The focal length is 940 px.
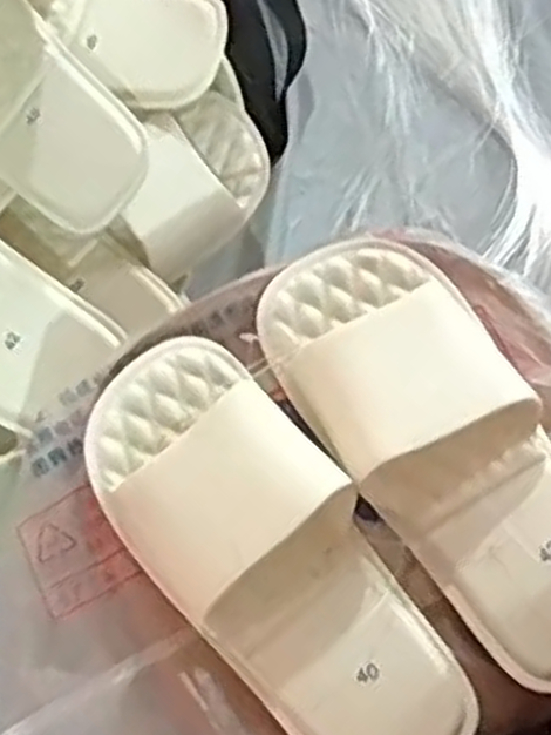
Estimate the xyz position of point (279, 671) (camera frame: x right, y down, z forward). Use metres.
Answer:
(0.002, 0.138, 0.423)

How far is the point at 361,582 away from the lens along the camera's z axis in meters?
0.44

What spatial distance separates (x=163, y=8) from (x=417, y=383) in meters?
0.34

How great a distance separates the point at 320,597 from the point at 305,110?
0.47 m

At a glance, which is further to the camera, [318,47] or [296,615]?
[318,47]

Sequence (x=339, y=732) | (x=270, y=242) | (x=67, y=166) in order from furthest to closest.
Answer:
1. (x=270, y=242)
2. (x=67, y=166)
3. (x=339, y=732)

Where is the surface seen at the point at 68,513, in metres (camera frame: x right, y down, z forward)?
(-0.099, 0.070, 0.447)

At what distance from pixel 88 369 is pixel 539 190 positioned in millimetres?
400

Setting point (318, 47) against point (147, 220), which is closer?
point (147, 220)

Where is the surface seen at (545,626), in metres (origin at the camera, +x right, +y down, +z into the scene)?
(0.121, 0.116, 0.420)

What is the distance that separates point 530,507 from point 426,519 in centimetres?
5.0

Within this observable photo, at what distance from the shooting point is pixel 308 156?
0.77 metres

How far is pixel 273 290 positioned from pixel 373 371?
7.3 centimetres

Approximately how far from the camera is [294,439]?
43.3 centimetres

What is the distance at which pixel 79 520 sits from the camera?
0.45m

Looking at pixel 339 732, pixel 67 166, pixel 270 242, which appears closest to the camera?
pixel 339 732

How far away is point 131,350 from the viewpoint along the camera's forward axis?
1.546ft

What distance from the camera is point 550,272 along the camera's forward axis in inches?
28.74

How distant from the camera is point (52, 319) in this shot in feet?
1.87

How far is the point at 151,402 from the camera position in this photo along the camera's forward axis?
1.493 feet

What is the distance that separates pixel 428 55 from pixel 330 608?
0.53 meters

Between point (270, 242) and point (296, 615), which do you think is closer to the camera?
point (296, 615)

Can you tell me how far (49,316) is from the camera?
0.57 m
